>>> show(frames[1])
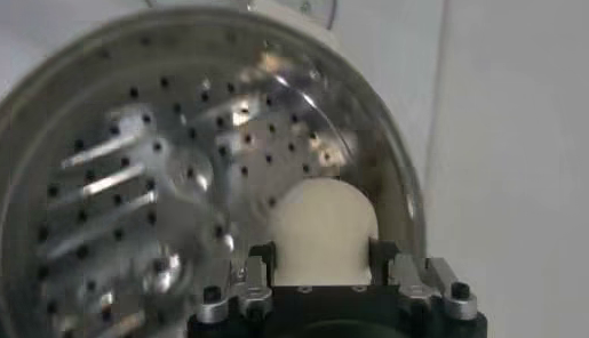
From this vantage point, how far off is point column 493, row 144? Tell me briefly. Close to 51.4 cm.
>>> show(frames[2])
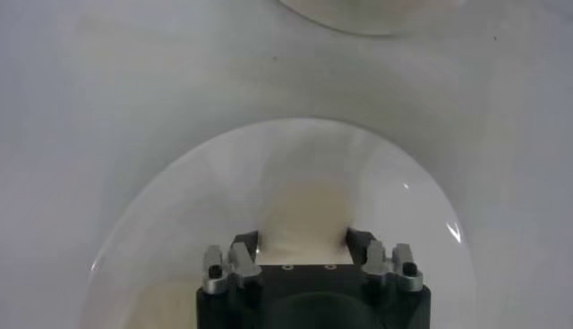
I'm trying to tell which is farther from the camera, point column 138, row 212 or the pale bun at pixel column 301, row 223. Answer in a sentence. It's the pale bun at pixel column 301, row 223.
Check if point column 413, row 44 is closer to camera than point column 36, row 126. No.
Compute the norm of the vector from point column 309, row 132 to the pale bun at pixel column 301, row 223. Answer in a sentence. The distance is about 7.1 cm.
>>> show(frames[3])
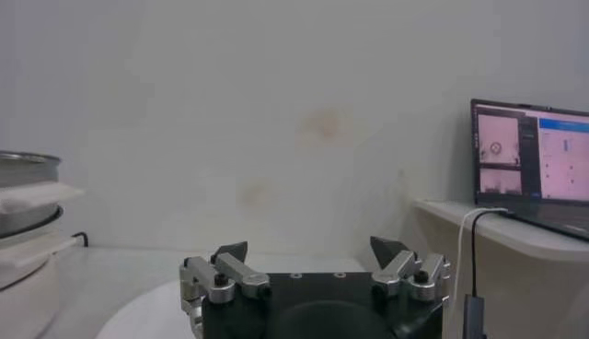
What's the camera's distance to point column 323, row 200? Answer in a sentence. The depth is 72.3 cm.
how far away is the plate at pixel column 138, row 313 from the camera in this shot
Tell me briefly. Roughly 41.4 cm from the viewpoint.
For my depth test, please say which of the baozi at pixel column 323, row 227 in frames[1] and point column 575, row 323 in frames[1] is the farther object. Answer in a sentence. Point column 575, row 323 in frames[1] is the more distant one.
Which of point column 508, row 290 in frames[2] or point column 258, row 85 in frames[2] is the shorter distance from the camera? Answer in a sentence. Point column 258, row 85 in frames[2] is the nearer one.
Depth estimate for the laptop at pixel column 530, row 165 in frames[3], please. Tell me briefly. About 71.7 cm.
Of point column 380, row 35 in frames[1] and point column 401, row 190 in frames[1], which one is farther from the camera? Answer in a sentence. Point column 380, row 35 in frames[1] is further.
